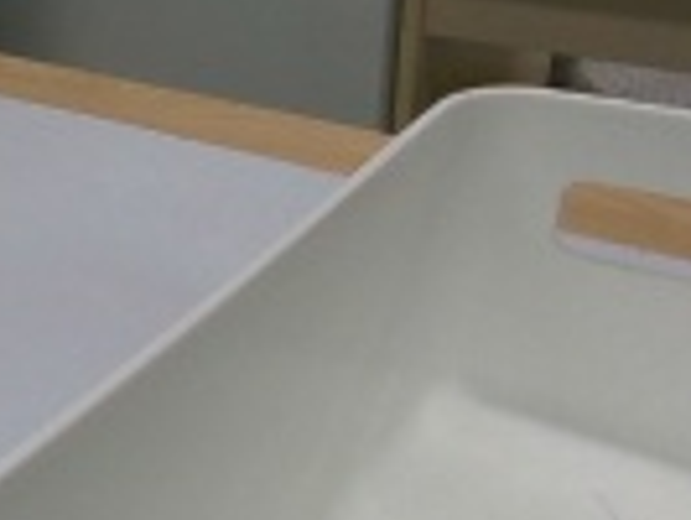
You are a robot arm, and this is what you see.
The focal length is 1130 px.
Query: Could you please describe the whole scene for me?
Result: A pale grey-white container with rounded corners and a handle slot fills much of the view. Beside it is a pale flat surface with a light brown wooden edge. Behind are a grey panel and some brown furniture, and the picture is rather blurry.
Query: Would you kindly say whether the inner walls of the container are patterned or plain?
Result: Plain, with no pattern
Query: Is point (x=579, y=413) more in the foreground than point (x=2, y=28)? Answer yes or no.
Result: Yes
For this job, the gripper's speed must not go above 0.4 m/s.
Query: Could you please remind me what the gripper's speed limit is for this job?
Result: The gripper's speed limit for this job is 0.4 m/s.
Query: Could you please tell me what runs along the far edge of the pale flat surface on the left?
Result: A light brown wooden strip
